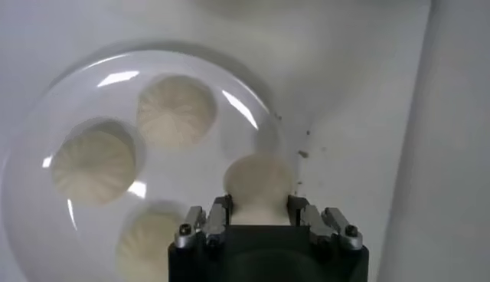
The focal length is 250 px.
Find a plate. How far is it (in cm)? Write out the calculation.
Pixel: (63, 233)
Opposite edges: (62, 79), (158, 208)
Size in the image = sqrt((158 - 62)^2 + (208 - 79)^2) = 161 px
True size: about 17.3 cm
Depth = focal length * true size / size in the image = 250 * 17.3 / 161 = 26.9 cm
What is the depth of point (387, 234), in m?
0.362
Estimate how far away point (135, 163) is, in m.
0.293
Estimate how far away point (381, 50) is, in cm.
35.9
